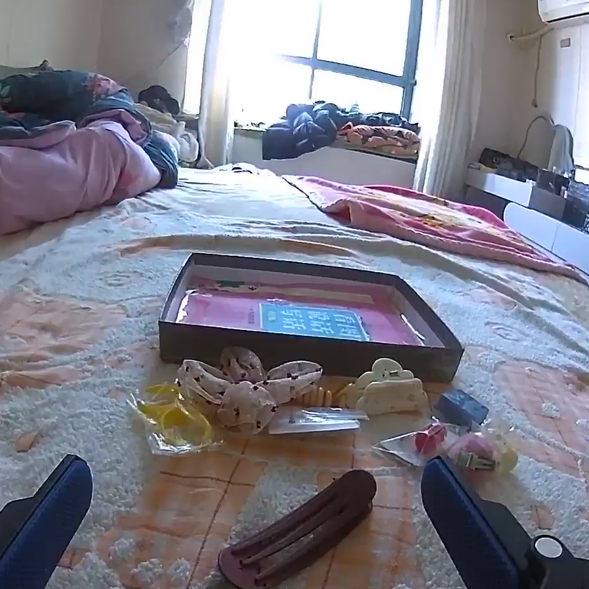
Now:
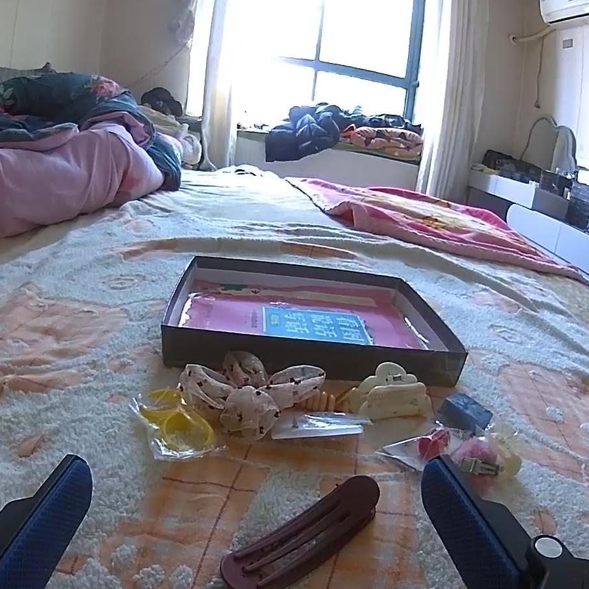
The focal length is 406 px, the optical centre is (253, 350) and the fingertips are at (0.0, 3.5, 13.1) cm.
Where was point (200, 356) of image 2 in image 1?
[197, 352]
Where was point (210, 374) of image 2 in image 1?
[208, 370]
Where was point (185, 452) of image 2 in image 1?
[183, 447]
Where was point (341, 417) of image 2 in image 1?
[338, 412]
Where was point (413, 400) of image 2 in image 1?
[410, 396]
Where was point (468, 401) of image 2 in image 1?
[465, 397]
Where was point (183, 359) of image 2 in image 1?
[180, 354]
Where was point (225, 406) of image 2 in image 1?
[222, 401]
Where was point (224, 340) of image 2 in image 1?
[221, 336]
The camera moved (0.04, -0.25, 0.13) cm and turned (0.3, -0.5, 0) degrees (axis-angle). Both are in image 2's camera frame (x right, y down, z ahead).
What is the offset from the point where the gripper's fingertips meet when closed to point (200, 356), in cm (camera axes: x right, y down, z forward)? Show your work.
In image 1: (197, 352)
Lens distortion: small
With the camera's turn undone = (197, 352) rotated by (-0.3, 0.5, 0) degrees = (201, 354)
Disparity in y = 354 − 356 = -2 px, too small to triangulate
Estimated depth ≈ 36.1 cm
Right of the camera = (x − centre x) × depth ÷ focal length = (200 − 253) × 36.1 ÷ 406 = -4.7 cm
Down from the camera = (y − centre y) × depth ÷ focal length = (356 − 350) × 36.1 ÷ 406 = 0.5 cm
Offset = (right, down, depth) − fingertips = (-4.7, 0.5, 36.1) − (0.0, 3.5, 13.1) = (-4.7, -3.0, 23.0) cm
Would closing now pinch that exact spot? no
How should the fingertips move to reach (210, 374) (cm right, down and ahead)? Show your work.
In image 1: (208, 370)
Lens distortion: small
With the camera's turn undone = (208, 370) rotated by (-0.3, 0.5, 0) degrees = (212, 372)
Disparity in x = 212 − 210 = 2 px, too small to triangulate
Estimated depth ≈ 31.0 cm
Right of the camera = (x − centre x) × depth ÷ focal length = (210 − 253) × 31.0 ÷ 406 = -3.3 cm
Down from the camera = (y − centre y) × depth ÷ focal length = (374 − 350) × 31.0 ÷ 406 = 1.8 cm
Offset = (right, down, depth) − fingertips = (-3.3, 1.8, 31.0) − (0.0, 3.5, 13.1) = (-3.3, -1.7, 17.9) cm
Would closing now pinch that exact spot? no
